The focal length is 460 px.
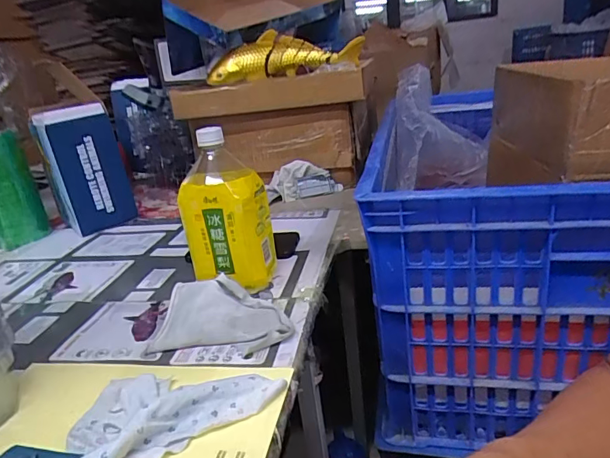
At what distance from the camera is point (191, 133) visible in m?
0.977

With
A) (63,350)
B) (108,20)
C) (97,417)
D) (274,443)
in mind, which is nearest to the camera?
(274,443)

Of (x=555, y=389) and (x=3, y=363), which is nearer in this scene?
(x=3, y=363)

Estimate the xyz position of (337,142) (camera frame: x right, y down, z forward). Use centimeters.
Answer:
(6.4, -17.0, 91.0)

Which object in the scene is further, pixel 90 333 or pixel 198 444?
pixel 90 333

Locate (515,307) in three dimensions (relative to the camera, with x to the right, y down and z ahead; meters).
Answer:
(0.273, 0.102, 0.598)

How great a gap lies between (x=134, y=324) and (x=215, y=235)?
14.2 cm

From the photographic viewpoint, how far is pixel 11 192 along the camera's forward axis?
0.831 m

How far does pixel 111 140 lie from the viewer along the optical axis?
0.874m

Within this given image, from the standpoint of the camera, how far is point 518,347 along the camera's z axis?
24.78 inches

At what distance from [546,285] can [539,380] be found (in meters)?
0.152

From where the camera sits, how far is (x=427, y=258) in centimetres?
60.2

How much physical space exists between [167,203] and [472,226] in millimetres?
672

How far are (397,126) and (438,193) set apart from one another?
556mm

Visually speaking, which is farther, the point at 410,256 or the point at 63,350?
the point at 410,256

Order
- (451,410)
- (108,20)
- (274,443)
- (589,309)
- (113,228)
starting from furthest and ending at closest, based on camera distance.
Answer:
(108,20) > (113,228) > (451,410) > (589,309) > (274,443)

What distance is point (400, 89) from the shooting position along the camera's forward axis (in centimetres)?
115.6

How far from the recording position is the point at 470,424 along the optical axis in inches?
27.91

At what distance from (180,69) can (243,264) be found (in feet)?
2.241

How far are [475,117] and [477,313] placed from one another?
814mm

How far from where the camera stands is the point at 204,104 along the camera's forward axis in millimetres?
884

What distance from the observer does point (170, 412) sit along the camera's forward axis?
374 mm

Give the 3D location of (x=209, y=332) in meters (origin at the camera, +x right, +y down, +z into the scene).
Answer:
(-0.100, 0.108, 0.482)
